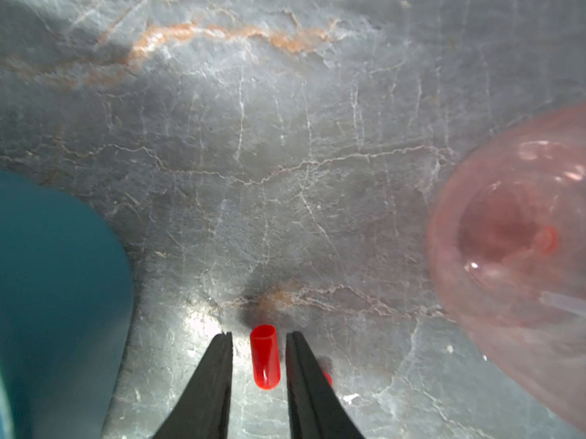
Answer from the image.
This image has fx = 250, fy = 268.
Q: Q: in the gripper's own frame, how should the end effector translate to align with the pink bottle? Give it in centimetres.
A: 10.1 to the right, 4.0 up
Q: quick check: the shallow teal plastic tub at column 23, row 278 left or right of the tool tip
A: left
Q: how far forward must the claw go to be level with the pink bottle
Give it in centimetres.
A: 2.1
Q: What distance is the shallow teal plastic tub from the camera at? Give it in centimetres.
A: 5.5
